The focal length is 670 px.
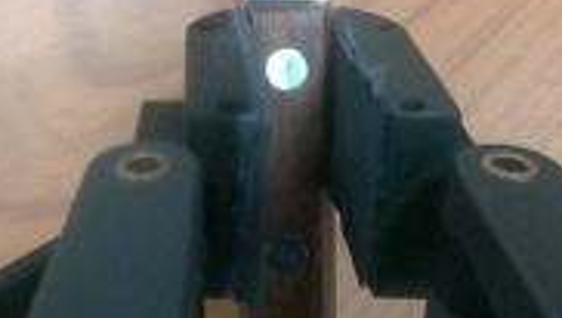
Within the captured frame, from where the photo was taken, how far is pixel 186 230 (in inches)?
2.73

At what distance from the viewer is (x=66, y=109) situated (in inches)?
4.74

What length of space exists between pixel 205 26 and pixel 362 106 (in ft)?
0.087

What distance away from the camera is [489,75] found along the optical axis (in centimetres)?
14.2

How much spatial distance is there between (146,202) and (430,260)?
0.127 ft

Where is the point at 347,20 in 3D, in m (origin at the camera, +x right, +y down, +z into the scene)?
(0.010, -0.021, 0.103)

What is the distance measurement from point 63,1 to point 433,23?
7.3 centimetres

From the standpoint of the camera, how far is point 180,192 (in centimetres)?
7.5

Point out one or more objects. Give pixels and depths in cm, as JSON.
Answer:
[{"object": "brown wooden handle", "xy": [291, 165], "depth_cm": 10.1}]

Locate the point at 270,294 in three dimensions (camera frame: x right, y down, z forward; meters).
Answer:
(-0.002, 0.020, 0.100)

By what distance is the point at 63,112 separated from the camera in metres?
0.120

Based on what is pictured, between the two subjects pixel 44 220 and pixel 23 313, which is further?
pixel 44 220

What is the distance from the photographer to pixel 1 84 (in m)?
0.117

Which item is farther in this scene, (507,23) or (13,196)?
(507,23)

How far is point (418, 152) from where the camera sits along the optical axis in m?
0.084

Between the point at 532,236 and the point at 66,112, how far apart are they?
0.274 ft

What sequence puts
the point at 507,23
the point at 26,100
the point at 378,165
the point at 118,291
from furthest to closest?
the point at 507,23 > the point at 26,100 > the point at 378,165 > the point at 118,291

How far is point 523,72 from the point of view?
14.4cm
